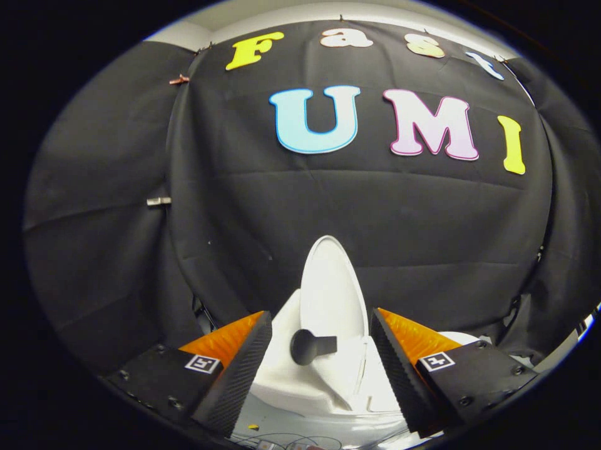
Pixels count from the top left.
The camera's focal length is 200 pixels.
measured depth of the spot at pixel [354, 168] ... 66.0 cm.
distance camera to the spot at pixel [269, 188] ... 73.6 cm.
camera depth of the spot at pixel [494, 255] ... 57.8 cm.
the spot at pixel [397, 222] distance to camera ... 66.4 cm.
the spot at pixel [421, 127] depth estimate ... 55.9 cm.
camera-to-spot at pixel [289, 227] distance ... 75.5 cm.
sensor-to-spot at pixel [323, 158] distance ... 67.5 cm.
